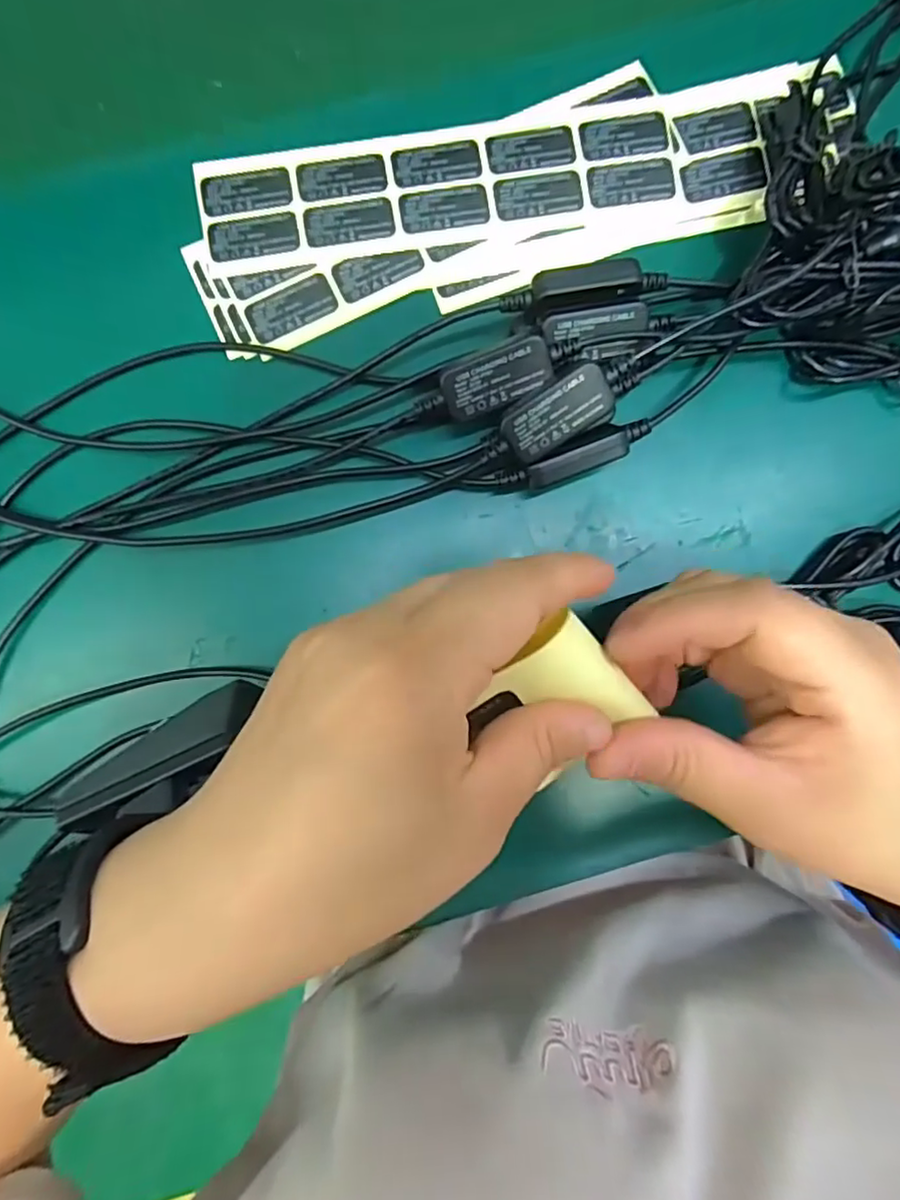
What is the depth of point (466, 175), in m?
0.256
